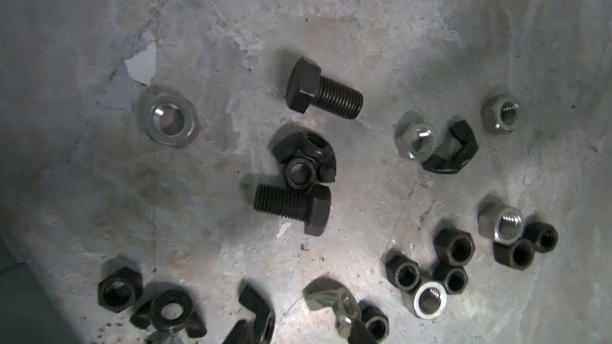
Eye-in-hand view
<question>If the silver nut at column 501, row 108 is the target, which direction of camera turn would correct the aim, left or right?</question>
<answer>Right</answer>
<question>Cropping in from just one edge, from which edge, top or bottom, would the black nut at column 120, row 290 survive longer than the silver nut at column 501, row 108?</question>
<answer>Top</answer>
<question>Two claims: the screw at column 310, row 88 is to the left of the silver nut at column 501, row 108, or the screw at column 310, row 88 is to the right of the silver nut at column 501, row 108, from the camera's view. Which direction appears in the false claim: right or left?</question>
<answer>Right</answer>
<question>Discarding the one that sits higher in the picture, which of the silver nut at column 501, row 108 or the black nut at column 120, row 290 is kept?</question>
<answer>The black nut</answer>
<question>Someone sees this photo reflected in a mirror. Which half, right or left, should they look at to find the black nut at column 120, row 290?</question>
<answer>Right</answer>
